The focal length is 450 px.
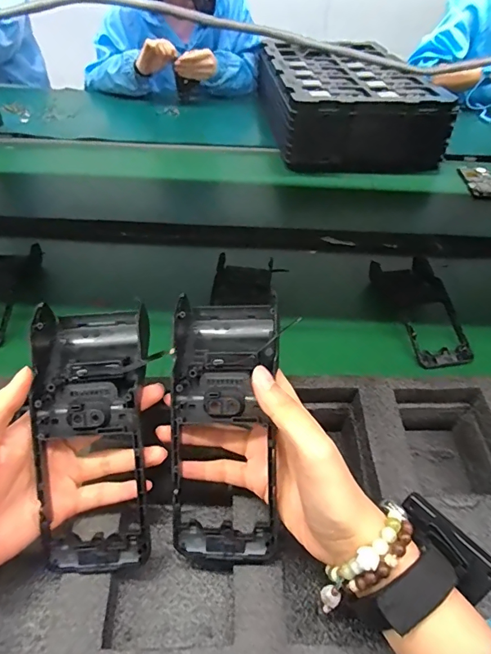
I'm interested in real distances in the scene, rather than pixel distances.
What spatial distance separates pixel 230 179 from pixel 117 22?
2.019ft

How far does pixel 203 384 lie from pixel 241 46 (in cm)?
117.2

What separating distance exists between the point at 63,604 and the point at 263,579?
132mm

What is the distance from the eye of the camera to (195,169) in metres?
0.935

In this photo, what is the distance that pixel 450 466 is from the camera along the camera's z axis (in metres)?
0.439

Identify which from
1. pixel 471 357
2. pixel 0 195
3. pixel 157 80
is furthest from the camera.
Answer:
pixel 157 80

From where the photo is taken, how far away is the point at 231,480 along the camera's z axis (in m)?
0.322

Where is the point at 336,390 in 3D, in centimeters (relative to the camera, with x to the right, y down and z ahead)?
(8.3, 5.8, 41.0)

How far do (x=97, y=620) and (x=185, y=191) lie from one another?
78.8cm

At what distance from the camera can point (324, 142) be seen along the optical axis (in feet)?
2.860

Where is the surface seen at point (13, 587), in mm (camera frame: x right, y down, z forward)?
(-164, 185, 316)

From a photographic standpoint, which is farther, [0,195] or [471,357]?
[0,195]

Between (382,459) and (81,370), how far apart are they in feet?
0.809

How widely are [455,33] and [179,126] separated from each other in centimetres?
73.3

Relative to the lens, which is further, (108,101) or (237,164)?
(108,101)

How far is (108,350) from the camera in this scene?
0.336 m

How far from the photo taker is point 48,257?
650mm

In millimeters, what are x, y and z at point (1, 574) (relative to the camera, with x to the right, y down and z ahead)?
(-176, 178, 321)

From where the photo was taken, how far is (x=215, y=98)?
120.5cm

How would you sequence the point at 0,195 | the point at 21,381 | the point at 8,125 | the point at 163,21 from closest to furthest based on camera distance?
the point at 21,381
the point at 0,195
the point at 8,125
the point at 163,21

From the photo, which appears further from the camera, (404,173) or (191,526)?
(404,173)

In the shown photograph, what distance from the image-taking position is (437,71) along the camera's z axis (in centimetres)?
113.2

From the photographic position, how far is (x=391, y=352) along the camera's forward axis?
0.572m
